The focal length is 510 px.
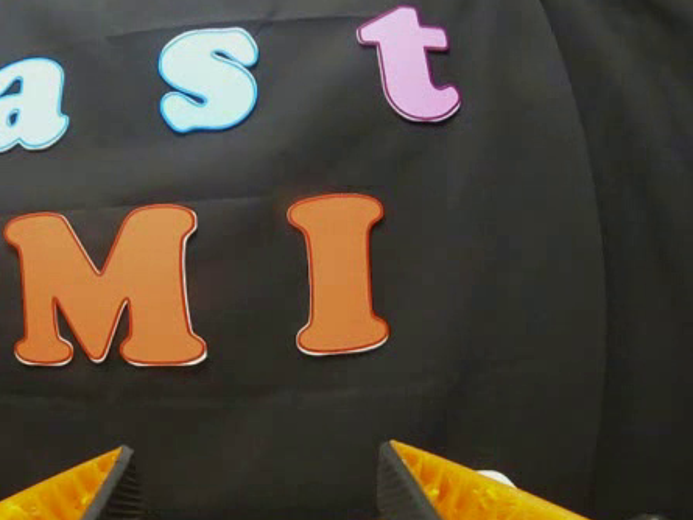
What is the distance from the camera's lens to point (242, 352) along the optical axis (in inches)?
31.46

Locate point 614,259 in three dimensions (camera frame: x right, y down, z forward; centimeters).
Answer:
(54.7, 0.6, 90.2)

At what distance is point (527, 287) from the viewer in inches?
34.76

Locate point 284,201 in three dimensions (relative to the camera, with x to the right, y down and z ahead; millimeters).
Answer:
(-104, -112, 830)

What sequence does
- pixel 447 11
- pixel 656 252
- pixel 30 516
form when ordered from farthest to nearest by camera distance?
pixel 447 11, pixel 656 252, pixel 30 516

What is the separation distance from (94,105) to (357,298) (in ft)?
2.02

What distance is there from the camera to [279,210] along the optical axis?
0.83 meters

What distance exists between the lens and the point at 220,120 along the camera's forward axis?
0.82 m

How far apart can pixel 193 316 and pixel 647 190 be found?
0.88 meters

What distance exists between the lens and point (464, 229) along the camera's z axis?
2.878 ft

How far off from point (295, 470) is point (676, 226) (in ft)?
2.78

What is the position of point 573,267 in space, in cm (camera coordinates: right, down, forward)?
(44.8, 2.0, 90.2)

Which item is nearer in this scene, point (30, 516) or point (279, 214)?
point (30, 516)

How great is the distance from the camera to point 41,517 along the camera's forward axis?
0.09m

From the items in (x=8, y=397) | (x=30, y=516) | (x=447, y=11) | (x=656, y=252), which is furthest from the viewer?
(x=447, y=11)

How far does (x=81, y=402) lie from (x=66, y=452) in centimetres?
12.3

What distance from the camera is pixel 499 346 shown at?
2.842ft

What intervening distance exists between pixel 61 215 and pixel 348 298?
0.52 m

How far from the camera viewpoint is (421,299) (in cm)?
85.5

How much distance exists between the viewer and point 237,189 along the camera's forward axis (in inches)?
32.12

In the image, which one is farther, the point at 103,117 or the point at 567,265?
the point at 567,265

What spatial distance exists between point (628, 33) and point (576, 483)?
106.5 centimetres

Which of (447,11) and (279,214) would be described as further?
(447,11)
